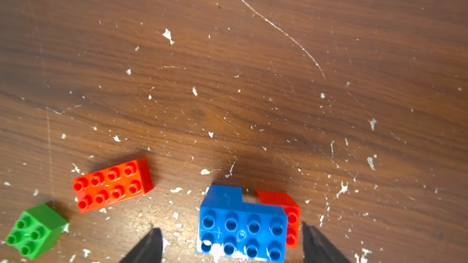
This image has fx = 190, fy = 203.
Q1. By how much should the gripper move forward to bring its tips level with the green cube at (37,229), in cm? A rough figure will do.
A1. 5

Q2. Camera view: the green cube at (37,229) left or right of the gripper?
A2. left

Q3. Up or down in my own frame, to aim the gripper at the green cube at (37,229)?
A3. down

